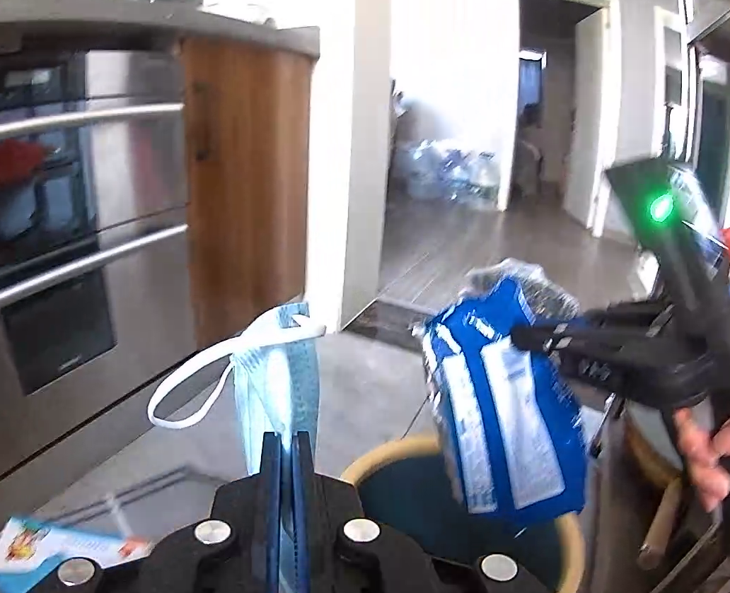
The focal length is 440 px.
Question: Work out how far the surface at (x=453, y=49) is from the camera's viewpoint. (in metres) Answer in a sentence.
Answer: From the viewpoint of this photo, the surface at (x=453, y=49) is 3.179 m away.

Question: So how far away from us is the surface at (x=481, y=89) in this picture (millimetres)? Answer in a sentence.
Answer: Seen from the camera, the surface at (x=481, y=89) lies at a depth of 3201 mm.

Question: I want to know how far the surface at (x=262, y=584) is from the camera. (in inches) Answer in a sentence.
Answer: The depth of the surface at (x=262, y=584) is 2.4 in.

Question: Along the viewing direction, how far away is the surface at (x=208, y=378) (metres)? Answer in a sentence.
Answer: Seen from the camera, the surface at (x=208, y=378) lies at a depth of 0.926 m.

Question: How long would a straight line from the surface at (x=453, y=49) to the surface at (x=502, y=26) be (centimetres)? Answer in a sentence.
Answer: Taking depth into account, the surface at (x=453, y=49) and the surface at (x=502, y=26) are 48.6 cm apart.

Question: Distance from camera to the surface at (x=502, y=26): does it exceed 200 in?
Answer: nope

